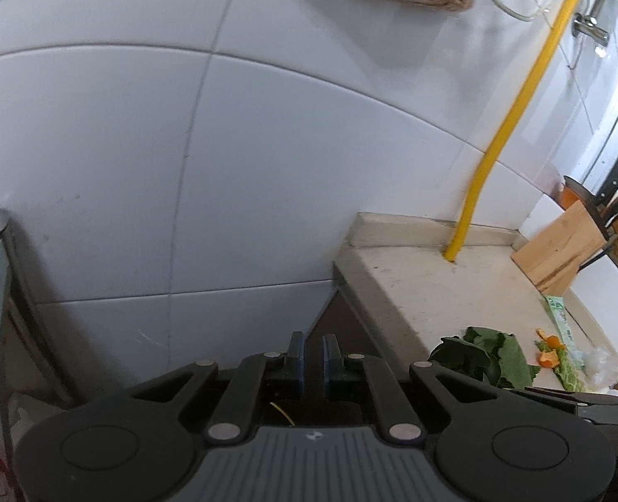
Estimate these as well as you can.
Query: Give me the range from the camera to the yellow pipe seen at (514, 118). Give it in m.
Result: 0.343 metres
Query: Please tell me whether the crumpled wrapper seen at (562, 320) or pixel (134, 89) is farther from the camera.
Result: the crumpled wrapper seen at (562, 320)
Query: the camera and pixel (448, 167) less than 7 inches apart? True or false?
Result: false
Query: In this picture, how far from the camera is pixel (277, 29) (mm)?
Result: 185 millimetres
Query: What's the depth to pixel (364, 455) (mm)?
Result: 50 millimetres
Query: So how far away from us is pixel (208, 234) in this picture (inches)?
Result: 11.3 inches
